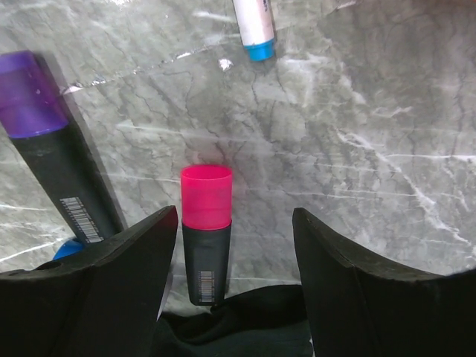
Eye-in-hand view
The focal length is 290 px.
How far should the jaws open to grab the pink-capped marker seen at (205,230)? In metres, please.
0.024 metres.
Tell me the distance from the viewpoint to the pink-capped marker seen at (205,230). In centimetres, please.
14.6 centimetres.
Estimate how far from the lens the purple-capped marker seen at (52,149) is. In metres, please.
0.131 metres.
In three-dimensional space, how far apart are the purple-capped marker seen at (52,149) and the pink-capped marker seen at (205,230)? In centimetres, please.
8.0 centimetres.
